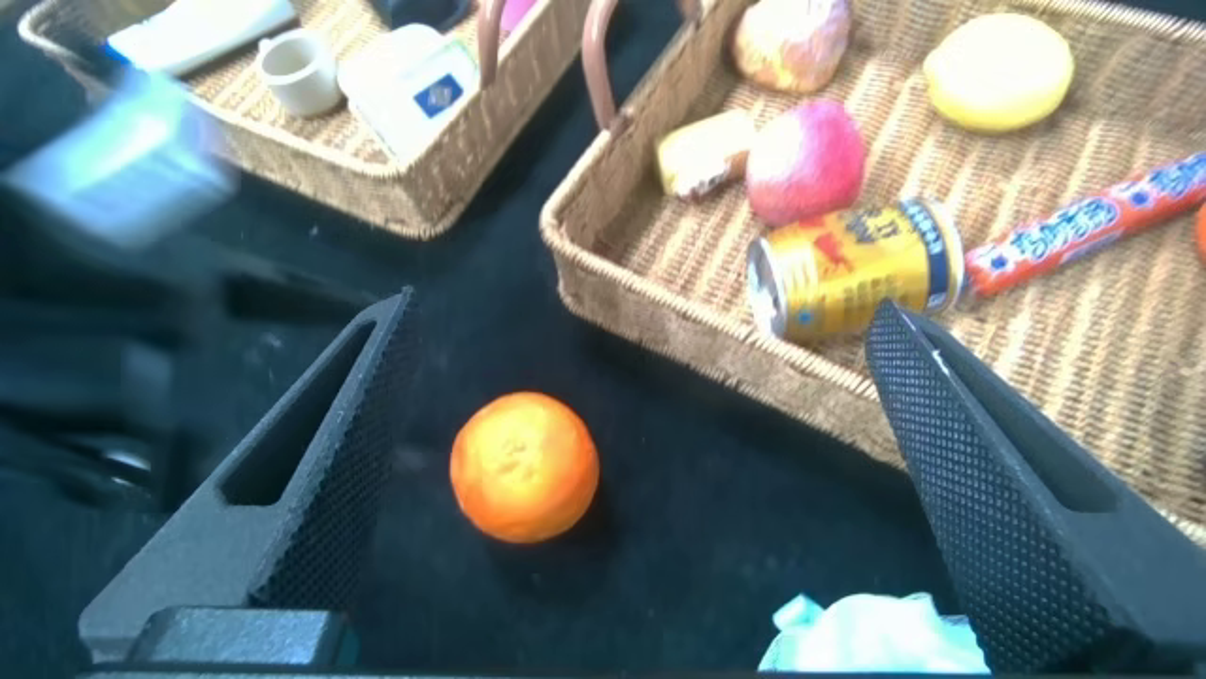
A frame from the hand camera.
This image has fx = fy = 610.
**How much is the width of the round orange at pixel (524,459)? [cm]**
6.9 cm

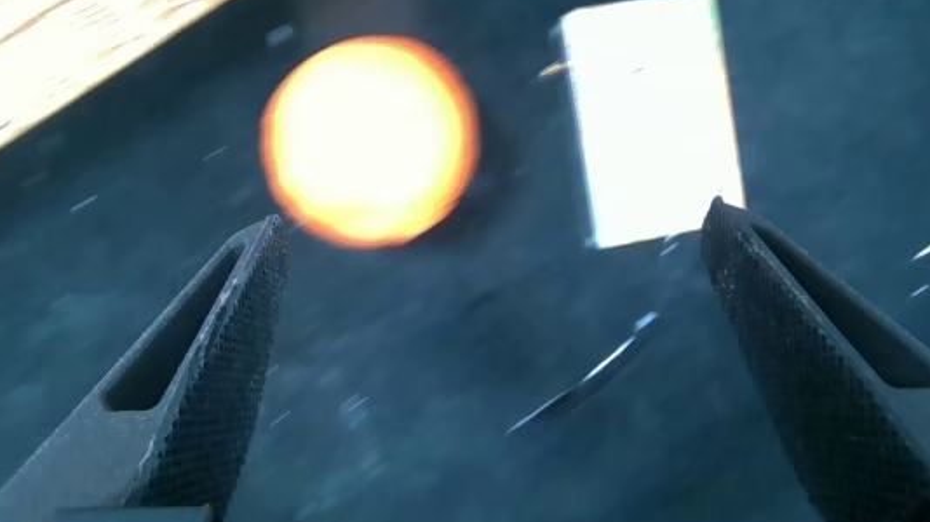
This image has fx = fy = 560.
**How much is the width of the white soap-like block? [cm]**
6.7 cm

